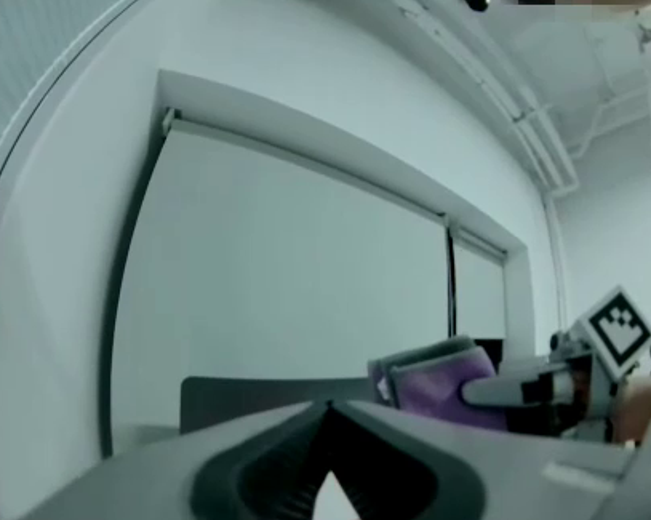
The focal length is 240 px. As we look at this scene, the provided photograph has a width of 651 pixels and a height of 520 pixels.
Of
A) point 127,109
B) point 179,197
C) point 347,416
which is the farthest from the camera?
point 179,197

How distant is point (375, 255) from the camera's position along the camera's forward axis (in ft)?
3.10

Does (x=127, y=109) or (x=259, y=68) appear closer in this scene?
(x=127, y=109)

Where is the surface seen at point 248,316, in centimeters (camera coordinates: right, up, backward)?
(-21.6, -15.6, -64.4)

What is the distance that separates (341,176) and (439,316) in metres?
0.77

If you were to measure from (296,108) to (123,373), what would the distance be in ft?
3.05

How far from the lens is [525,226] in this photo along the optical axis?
162.5 centimetres

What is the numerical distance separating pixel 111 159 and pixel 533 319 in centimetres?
225.3

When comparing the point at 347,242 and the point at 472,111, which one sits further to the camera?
the point at 472,111

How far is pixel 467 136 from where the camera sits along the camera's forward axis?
4.720 ft

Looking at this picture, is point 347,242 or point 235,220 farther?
point 347,242

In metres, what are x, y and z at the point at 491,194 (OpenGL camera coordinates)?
(1.059, 0.436, -1.375)

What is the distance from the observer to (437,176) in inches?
41.95

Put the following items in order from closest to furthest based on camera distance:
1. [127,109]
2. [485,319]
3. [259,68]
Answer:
1. [127,109]
2. [259,68]
3. [485,319]

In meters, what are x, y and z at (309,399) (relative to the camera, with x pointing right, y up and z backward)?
(-0.034, -0.309, -0.482)

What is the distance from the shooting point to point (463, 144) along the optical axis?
1.35 meters

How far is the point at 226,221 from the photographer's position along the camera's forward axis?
2.235ft

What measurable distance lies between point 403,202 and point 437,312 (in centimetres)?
54.5

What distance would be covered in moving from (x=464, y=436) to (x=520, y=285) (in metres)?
2.01

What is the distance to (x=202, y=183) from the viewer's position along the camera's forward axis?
0.67 meters

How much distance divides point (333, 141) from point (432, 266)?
724mm

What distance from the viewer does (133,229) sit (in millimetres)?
627

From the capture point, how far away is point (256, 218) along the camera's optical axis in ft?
2.40
